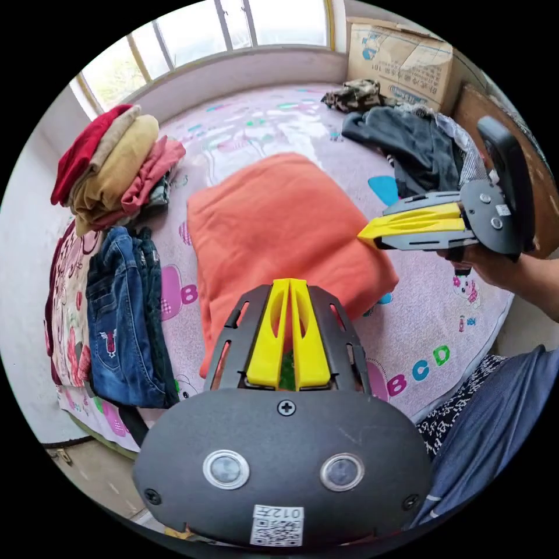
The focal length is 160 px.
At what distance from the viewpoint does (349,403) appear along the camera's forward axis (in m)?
0.047

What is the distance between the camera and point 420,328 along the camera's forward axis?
0.870 ft

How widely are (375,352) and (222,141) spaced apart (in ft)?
2.936

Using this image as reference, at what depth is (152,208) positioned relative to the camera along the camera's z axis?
381mm

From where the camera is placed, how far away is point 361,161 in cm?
41.5

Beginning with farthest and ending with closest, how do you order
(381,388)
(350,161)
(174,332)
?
(350,161) → (174,332) → (381,388)

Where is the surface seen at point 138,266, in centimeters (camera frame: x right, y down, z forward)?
(-37.1, -4.5, 33.1)

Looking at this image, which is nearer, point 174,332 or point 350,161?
point 174,332

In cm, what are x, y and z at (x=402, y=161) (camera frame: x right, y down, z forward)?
(43.1, -43.5, 38.3)

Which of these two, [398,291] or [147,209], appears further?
[147,209]

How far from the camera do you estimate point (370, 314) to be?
0.287 meters

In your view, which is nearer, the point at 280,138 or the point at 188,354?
the point at 188,354

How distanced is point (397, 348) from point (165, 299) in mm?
524

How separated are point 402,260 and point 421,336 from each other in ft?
0.576

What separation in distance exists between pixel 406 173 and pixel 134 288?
2.783 ft

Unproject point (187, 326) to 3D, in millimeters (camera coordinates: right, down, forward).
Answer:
(-204, 92, 316)

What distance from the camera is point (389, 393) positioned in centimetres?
23.8

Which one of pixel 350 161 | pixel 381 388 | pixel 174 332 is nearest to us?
pixel 381 388

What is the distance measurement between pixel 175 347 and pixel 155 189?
1.512 ft

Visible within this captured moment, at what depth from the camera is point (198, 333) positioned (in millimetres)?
309

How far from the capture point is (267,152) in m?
0.453

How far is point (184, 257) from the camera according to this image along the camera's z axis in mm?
360

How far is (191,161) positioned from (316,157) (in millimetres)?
491
